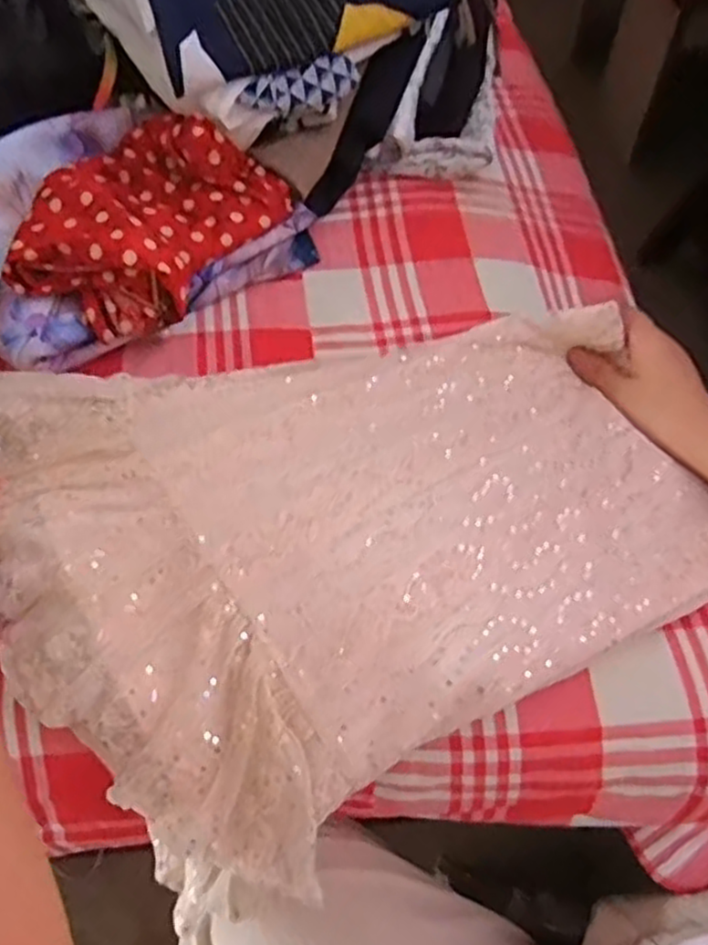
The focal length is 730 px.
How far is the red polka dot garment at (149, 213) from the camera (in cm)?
53.6
